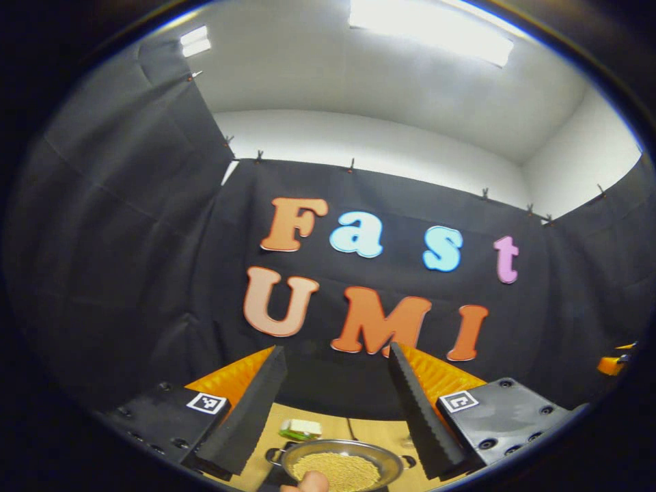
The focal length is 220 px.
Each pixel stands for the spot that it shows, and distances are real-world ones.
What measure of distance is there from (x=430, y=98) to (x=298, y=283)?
2045 mm

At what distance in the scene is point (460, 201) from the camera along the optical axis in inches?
39.81

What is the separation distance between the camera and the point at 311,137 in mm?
1603

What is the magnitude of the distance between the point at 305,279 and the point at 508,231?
1105 millimetres

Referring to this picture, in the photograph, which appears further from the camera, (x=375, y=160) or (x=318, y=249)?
(x=375, y=160)

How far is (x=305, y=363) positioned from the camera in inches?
29.73

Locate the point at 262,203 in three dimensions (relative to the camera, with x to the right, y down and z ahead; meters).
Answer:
(-0.335, -0.248, 1.067)

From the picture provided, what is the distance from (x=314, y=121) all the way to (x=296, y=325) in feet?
6.21

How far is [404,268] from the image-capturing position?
87.8 cm

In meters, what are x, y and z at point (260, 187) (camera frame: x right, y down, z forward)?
(-0.368, -0.358, 1.106)

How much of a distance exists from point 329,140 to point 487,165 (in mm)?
1596

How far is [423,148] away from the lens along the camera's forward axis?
1613 mm

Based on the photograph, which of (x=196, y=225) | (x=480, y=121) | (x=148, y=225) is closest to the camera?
(x=148, y=225)

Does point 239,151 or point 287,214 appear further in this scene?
point 239,151

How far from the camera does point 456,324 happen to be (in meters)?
0.74

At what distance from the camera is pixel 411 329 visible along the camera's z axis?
2.490 feet

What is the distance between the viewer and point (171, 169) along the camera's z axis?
67.5cm
